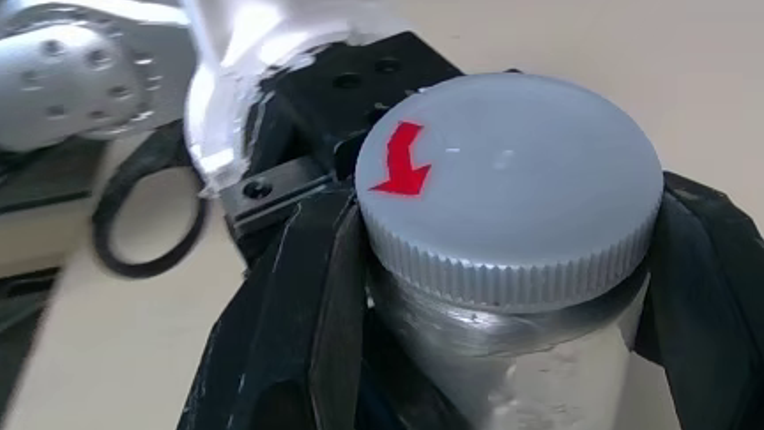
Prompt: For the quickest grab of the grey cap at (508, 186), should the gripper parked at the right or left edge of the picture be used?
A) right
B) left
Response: A

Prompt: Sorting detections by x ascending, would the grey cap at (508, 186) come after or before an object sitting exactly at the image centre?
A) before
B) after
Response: B

